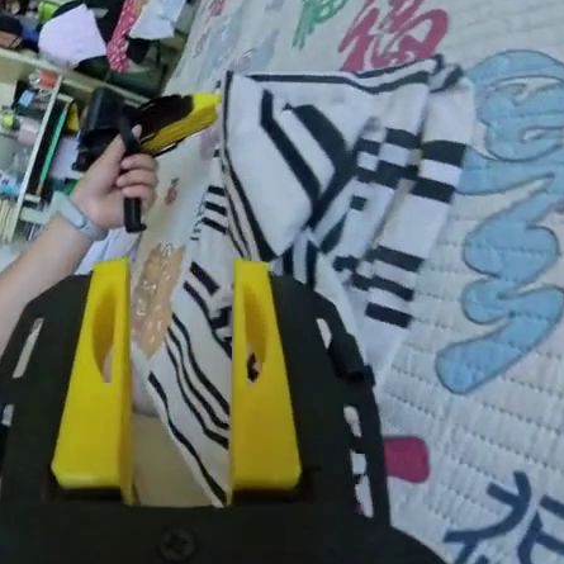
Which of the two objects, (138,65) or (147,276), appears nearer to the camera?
(147,276)

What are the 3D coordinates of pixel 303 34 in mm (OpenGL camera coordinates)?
(33, 231, -296)

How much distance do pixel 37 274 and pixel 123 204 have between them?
0.471 feet

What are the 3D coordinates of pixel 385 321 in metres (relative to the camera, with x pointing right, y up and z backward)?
(0.053, -0.019, -0.179)

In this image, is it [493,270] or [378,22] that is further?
[378,22]

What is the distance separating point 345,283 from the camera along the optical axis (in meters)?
0.203

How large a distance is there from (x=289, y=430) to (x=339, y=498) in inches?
0.68

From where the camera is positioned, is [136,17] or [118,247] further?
[136,17]

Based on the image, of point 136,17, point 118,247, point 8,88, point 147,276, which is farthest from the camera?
point 8,88

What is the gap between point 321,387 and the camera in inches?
3.20

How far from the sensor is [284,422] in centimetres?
7.2

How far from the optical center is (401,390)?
163 millimetres

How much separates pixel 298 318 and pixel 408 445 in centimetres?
10.0

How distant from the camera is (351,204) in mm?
203

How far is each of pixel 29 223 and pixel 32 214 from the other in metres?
0.116

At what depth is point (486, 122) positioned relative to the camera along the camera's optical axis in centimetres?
15.0

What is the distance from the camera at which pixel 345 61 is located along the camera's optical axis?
0.240 metres

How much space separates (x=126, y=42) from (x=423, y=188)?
4.396 ft

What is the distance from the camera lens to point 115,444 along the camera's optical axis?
59 mm

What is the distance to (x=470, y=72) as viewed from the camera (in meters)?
0.157

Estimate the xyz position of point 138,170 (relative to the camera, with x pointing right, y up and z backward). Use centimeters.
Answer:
(-14.9, 12.1, -34.5)

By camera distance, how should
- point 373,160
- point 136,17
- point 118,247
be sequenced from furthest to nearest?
point 136,17
point 118,247
point 373,160

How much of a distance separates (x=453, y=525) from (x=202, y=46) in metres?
0.723
